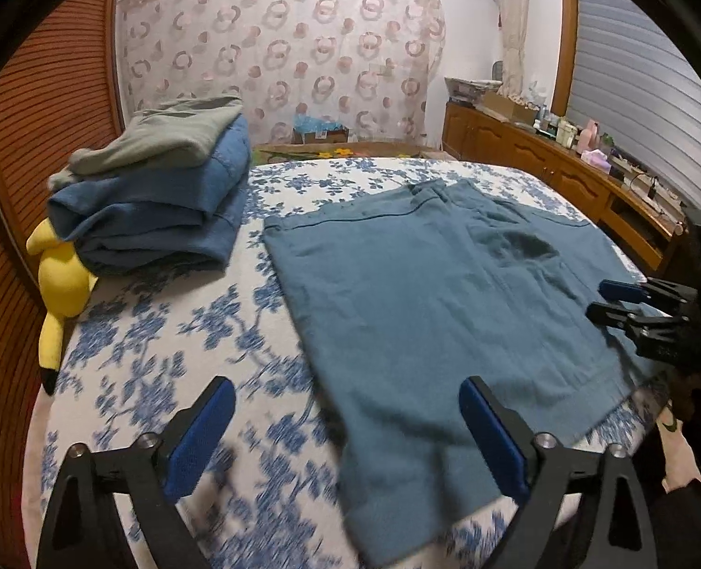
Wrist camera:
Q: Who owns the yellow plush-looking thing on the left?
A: Can't tell from the photo.
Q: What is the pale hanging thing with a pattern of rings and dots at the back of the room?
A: A curtain.
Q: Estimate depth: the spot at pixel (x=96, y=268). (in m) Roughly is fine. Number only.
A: 0.18
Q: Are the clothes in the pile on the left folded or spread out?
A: They are folded and stacked.
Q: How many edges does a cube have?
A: 12 edges
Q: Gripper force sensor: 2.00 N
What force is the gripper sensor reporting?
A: 2.00 N
